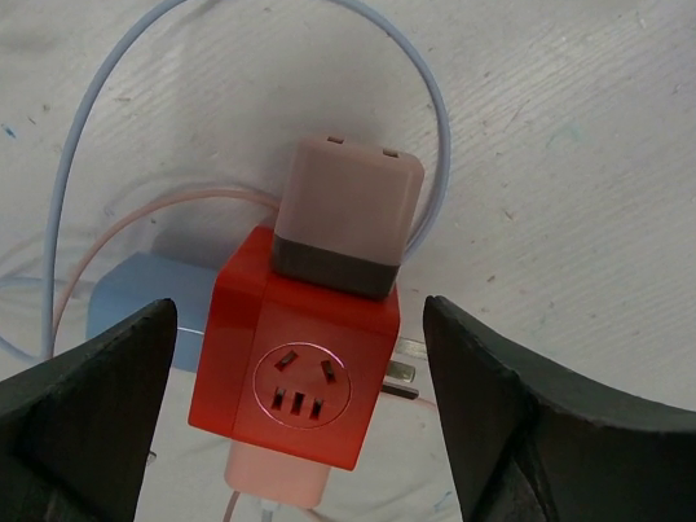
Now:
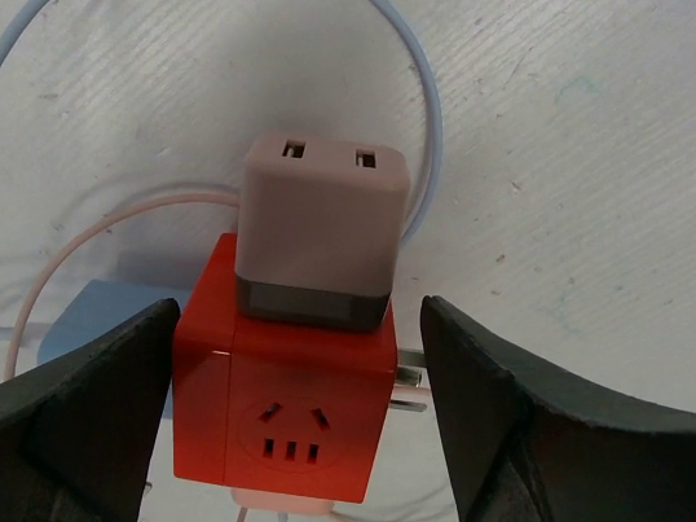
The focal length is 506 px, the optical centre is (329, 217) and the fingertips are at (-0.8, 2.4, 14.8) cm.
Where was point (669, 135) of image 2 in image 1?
[639, 184]
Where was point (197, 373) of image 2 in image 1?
[227, 321]
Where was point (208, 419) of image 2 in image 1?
[230, 365]
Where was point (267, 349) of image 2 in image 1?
[291, 302]
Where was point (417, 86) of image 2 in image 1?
[432, 121]
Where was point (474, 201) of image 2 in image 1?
[472, 225]
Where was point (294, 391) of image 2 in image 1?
[309, 344]
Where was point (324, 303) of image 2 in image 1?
[344, 267]
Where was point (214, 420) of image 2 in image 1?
[234, 366]
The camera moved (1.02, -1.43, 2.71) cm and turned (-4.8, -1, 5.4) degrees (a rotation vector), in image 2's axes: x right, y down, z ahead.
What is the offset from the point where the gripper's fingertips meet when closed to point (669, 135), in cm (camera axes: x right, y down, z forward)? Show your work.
Match in image 1: (639, 184)
Lens distortion: small
Corrected for the turn = (639, 184) rotated by (4.8, 1, -5.4) degrees = (648, 110)
Parallax in y = 110 - 135 = -25 px
Pixels from centre = 110 - 217 = -107 px
Depth = (focal length · move down - pixels from centre · move ahead) / parallax = (506 · (-1.43) - (-107) · 2.71) / (-25) = (-723.58 - (-289.97)) / (-25) = -433.61 / (-25) = 17.3 cm
Right of the camera ≈ 11.8 cm
Down from the camera ≈ -2.9 cm
Offset = (right, down, depth) - fingertips = (11.8, -2.9, 17.3) - (-0.8, 2.4, 14.8) = (12.6, -5.3, 2.5) cm
Between the fingers? no
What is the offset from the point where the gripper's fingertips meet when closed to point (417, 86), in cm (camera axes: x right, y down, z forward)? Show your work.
Match in image 1: (432, 121)
Lens distortion: small
Corrected for the turn = (432, 121) rotated by (4.8, 1, -5.4) degrees = (432, 66)
Parallax in y = 66 - 86 = -20 px
Pixels from centre = 66 - 217 = -151 px
Depth = (focal length · move down - pixels from centre · move ahead) / parallax = (506 · (-1.43) - (-151) · 2.71) / (-20) = (-723.58 - (-409.21)) / (-20) = -314.37 / (-20) = 15.7 cm
Right of the camera = (x - centre x) · depth / focal length = (417 - 329) · 15.7 / 506 = 2.7 cm
Down from the camera = (y - centre y) · depth / focal length = (86 - 217) · 15.7 / 506 = -4.1 cm
Offset = (right, down, depth) - fingertips = (2.7, -4.1, 15.7) - (-0.8, 2.4, 14.8) = (3.5, -6.5, 0.9) cm
Between the fingers? no
